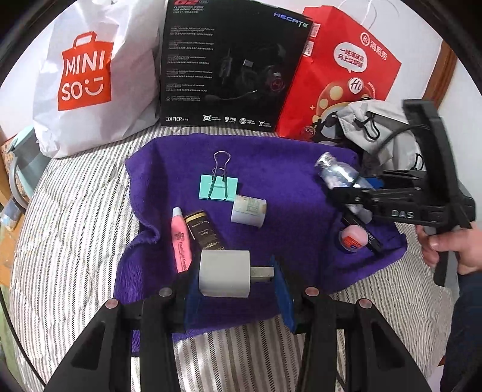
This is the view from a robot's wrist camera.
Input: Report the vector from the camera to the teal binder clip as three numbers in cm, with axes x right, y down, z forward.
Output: (-2.2, -2.4, 20.5)
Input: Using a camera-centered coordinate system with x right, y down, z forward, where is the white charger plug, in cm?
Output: (-0.7, 3.5, 9.6)
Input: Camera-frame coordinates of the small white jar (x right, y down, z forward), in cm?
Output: (1.0, 0.1, 17.9)
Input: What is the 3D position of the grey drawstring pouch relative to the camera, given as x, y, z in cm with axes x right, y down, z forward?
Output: (22.0, -14.0, 22.4)
